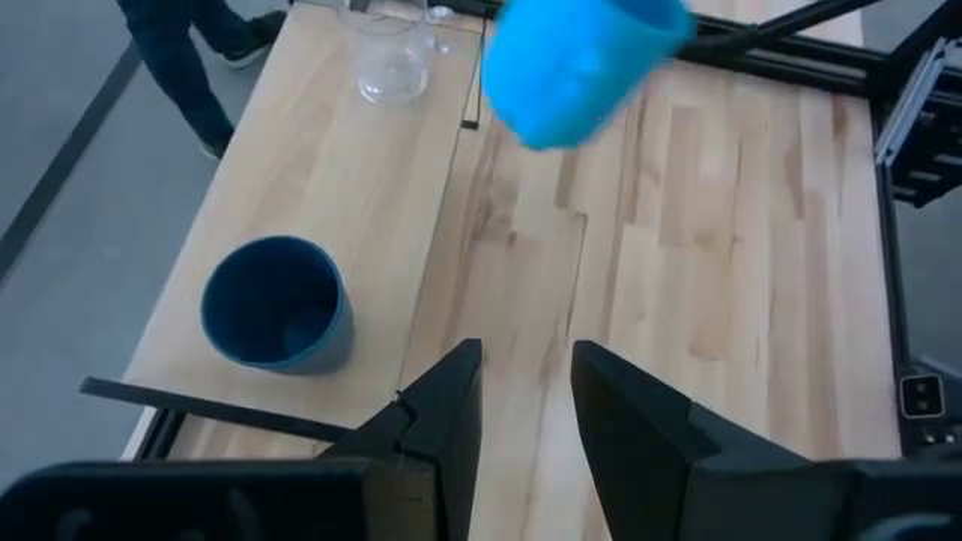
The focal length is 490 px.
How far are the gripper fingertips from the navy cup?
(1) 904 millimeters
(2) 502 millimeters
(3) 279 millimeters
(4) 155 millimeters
3
